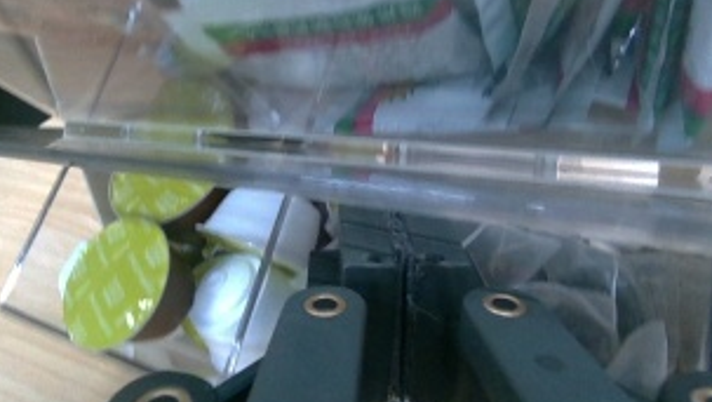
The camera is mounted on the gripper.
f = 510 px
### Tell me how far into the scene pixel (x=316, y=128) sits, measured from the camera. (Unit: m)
Estimated at 0.167 m.

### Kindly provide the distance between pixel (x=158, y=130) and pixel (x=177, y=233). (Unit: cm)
Best guess: 4.3 cm.

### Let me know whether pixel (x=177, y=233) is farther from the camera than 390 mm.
no

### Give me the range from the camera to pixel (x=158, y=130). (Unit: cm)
Pixel (x=158, y=130) sits about 20.2 cm away.

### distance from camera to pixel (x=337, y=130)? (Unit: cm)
Close to 16.3 cm.

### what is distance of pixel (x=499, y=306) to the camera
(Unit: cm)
Close to 7.5 cm.

